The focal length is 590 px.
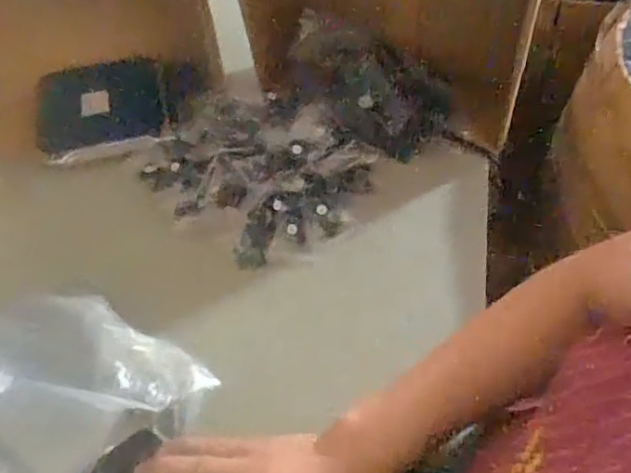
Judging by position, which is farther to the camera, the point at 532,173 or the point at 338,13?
the point at 532,173

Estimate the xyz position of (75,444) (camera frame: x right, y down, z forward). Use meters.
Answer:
(-0.178, 0.152, 0.485)

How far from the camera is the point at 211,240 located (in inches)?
25.29

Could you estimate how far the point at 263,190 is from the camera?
0.64 metres

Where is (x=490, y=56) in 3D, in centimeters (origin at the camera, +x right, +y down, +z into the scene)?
(19.1, -19.7, 60.8)

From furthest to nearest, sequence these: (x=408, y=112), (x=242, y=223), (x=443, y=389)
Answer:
(x=408, y=112), (x=242, y=223), (x=443, y=389)

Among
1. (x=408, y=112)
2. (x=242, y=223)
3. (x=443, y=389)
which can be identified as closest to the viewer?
(x=443, y=389)

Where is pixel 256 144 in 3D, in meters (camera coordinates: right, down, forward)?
(-0.066, -0.107, 0.670)

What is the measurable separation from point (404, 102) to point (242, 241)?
0.25 metres

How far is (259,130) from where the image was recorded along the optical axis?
0.68 meters

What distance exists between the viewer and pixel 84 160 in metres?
0.71

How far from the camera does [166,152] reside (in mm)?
699

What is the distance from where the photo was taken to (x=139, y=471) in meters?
0.47

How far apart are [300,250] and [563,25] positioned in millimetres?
551

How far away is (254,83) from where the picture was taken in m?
0.72

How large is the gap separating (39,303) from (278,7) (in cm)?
38.2

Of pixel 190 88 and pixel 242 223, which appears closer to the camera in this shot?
pixel 242 223

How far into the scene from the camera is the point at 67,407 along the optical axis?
49.0cm

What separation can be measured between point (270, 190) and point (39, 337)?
0.826 feet

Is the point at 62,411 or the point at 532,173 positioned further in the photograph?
the point at 532,173

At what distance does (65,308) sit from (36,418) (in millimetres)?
93

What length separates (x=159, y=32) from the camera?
69.5 centimetres

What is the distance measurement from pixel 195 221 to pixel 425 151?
0.28m
